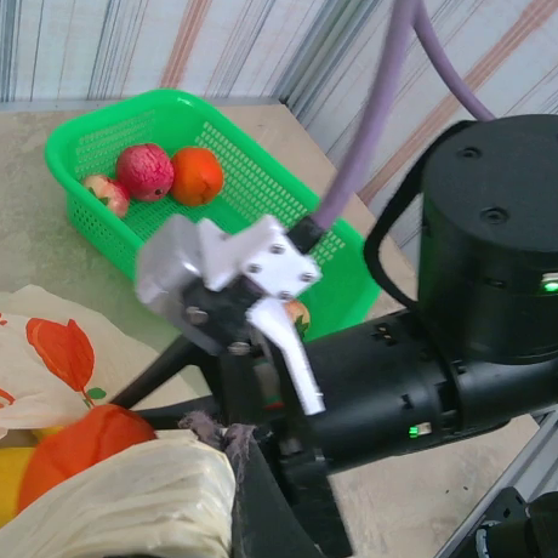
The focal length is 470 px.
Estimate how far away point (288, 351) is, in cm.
16.2
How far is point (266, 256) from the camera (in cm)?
13.7
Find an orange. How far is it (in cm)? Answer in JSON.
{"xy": [199, 176], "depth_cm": 59.1}
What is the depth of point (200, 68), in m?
0.79
